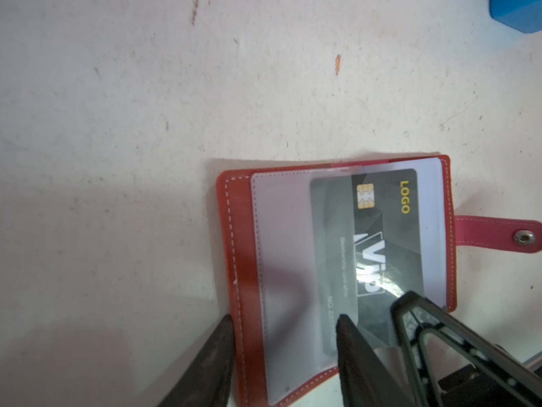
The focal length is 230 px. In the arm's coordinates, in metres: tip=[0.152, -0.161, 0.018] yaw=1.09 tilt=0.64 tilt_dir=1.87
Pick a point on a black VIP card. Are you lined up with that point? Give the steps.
Black VIP card: at (385, 239)
Going straight down, the gripper lands at: (278, 325)
Gap right in the image ≈ 0.062 m
Gap up in the image ≈ 0.031 m
Image right, in the arm's axes = (cos(yaw), sin(yaw)) = (cos(1.09), sin(1.09)) = (0.462, 0.887)
Image up, in the arm's axes = (-sin(yaw), cos(yaw)) = (-0.887, 0.462)
Move = gap right * image right + gap up * image up = 0.062 * (0.462, 0.887) + 0.031 * (-0.887, 0.462) = (0.001, 0.069) m
Target = tip + move = (0.152, -0.161) + (0.001, 0.069) = (0.153, -0.092) m
Length of the move = sqrt(0.001^2 + 0.069^2) = 0.069 m
Lined up (within 0.02 m)? 0.069 >= 0.02, so no
